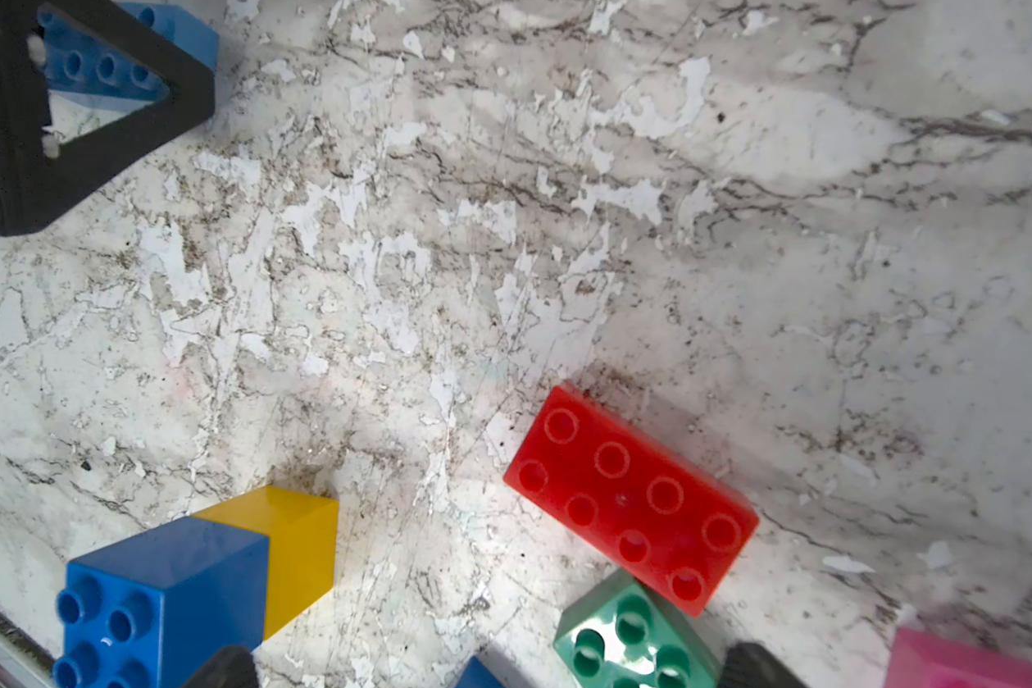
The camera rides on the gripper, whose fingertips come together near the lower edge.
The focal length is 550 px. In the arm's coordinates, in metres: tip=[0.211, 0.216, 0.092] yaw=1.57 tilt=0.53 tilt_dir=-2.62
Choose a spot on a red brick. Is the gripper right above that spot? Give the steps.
Red brick: at (630, 497)
Spot straight below the gripper: (552, 531)
Gap right in the picture ≈ 0.024 m
Gap up in the picture ≈ 0.017 m
Picture right, in the arm's axes = (cos(yaw), sin(yaw)) = (cos(1.57), sin(1.57)) = (0.001, 1.000)
Picture up, in the arm's axes = (-sin(yaw), cos(yaw)) = (-1.000, 0.001)
Move = gap right · picture right + gap up · picture up = 0.024 · (0.001, 1.000) + 0.017 · (-1.000, 0.001) = (-0.017, 0.024) m
Target = tip + move = (0.211, 0.216) + (-0.017, 0.024) = (0.194, 0.240) m
Length of the move = √((-0.017)² + 0.024²) = 0.029 m
Lined up (within 0.02 m)? 0.029 ≥ 0.02, so no
